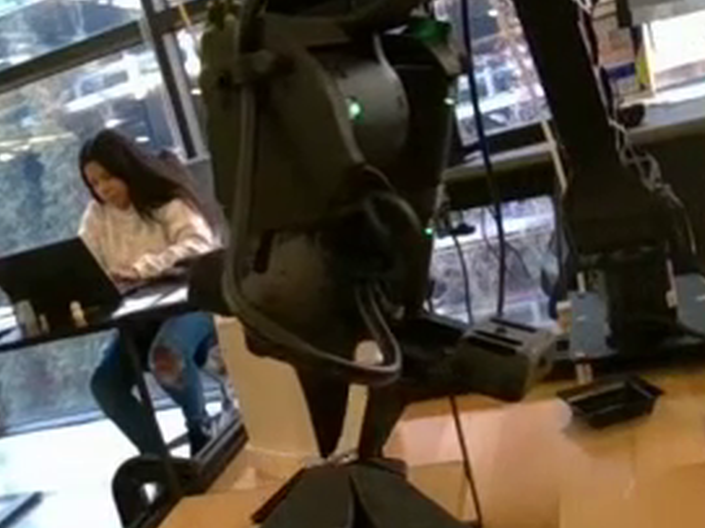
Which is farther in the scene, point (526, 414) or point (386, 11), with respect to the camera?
point (526, 414)

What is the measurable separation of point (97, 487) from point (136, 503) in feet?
8.156

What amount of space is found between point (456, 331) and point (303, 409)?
25.5cm

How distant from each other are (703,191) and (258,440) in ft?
2.400

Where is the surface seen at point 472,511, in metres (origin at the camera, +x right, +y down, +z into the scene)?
(0.077, 0.162, 0.548)

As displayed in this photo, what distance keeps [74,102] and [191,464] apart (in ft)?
10.140

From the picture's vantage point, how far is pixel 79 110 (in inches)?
137.10

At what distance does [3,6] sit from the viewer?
3446mm

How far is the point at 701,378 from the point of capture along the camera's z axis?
68.8 centimetres

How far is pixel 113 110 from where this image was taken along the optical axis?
136.29 inches

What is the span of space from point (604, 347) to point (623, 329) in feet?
0.071

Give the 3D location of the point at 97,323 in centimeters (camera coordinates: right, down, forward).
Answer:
(-62.8, 14.6, 201.6)

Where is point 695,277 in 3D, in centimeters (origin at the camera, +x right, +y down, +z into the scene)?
(29.0, 1.3, 74.8)

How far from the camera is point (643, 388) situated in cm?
67.1

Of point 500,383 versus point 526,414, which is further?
point 526,414

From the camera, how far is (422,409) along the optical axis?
2.466ft

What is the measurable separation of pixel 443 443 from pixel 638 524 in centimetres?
20.1

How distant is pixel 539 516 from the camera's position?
52.6cm

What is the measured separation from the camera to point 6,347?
209.9cm

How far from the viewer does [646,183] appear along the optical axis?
68.1 cm
